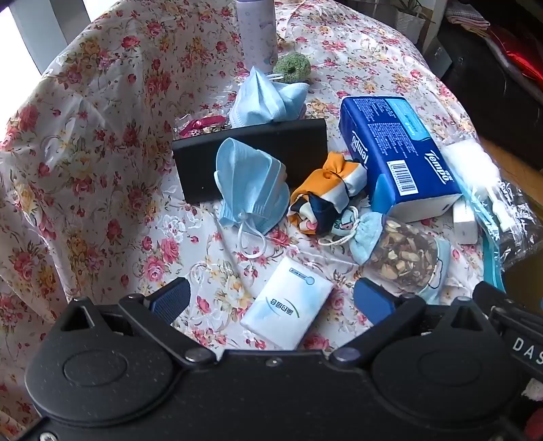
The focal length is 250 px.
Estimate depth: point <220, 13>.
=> 379 millimetres
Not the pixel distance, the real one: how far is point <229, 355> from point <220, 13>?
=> 568 millimetres
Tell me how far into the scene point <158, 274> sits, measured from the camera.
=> 252 millimetres
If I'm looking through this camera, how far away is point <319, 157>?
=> 270 millimetres
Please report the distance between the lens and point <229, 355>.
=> 60 millimetres
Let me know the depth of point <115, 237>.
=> 261 millimetres
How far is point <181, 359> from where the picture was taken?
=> 56 millimetres
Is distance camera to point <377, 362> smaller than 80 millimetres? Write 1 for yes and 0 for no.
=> 1
